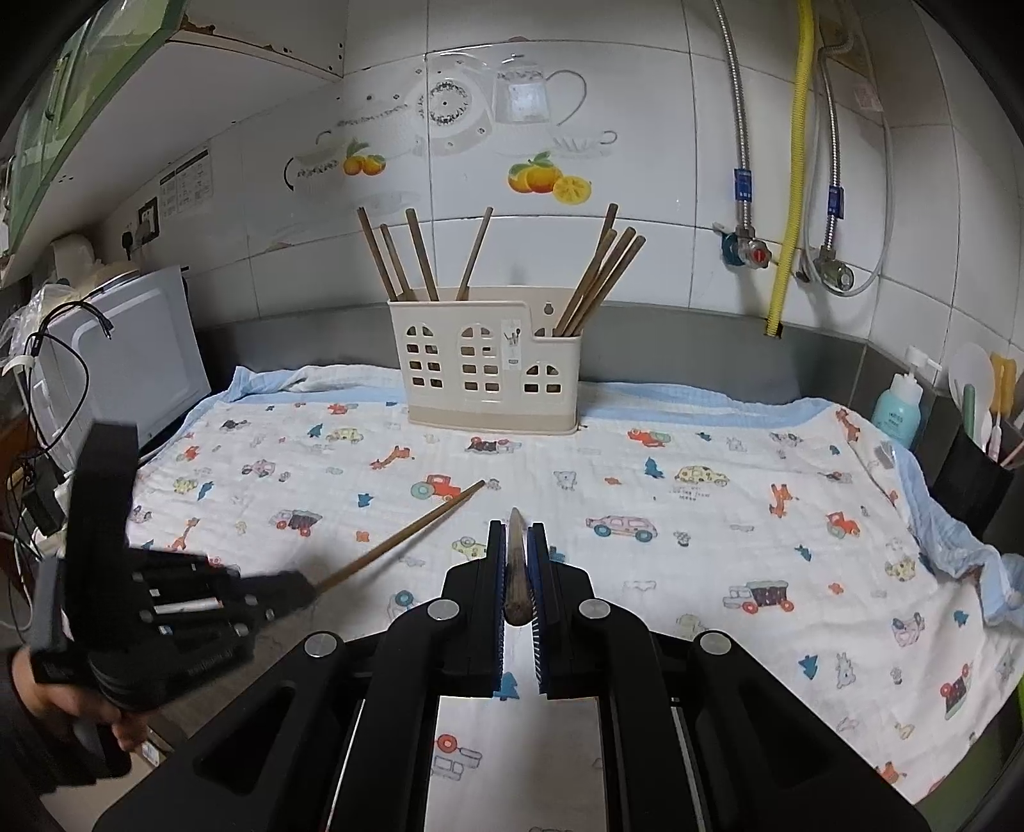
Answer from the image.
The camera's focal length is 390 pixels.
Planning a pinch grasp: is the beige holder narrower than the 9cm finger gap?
no
